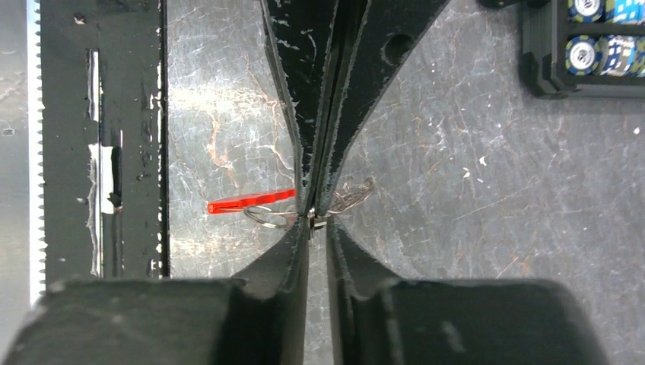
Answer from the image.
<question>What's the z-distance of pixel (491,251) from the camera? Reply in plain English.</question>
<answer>Estimated at 0.381 metres.</answer>
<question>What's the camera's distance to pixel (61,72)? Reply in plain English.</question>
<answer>About 0.328 metres.</answer>
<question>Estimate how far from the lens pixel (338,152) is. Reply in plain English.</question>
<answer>Close to 0.116 metres.</answer>
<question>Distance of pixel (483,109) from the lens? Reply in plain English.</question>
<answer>Looks like 0.378 metres.</answer>
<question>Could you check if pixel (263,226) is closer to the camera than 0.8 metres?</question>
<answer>Yes.</answer>
